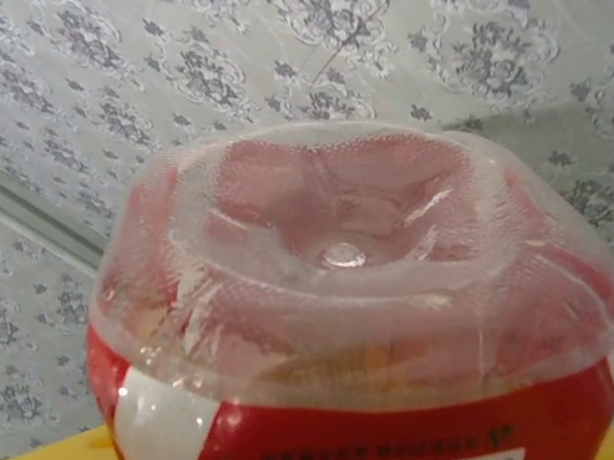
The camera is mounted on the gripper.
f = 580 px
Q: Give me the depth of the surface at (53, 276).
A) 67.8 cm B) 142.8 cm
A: A)
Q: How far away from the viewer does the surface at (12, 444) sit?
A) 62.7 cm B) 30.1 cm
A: A)
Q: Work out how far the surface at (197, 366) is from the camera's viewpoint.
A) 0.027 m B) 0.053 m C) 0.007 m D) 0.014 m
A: B)
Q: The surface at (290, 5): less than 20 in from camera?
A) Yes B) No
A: A)
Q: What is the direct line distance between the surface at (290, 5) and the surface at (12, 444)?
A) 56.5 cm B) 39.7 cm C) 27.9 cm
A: A)
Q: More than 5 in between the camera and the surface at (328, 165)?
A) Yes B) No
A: B)
